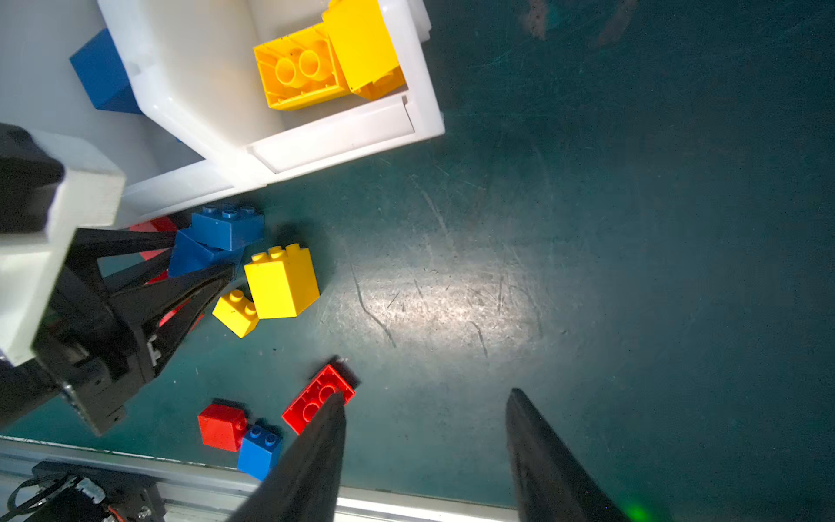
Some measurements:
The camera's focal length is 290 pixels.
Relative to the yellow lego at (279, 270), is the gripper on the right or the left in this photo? right
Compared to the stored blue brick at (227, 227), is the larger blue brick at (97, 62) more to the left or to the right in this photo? left
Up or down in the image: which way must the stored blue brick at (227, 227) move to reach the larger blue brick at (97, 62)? up
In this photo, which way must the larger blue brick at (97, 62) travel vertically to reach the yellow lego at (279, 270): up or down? down
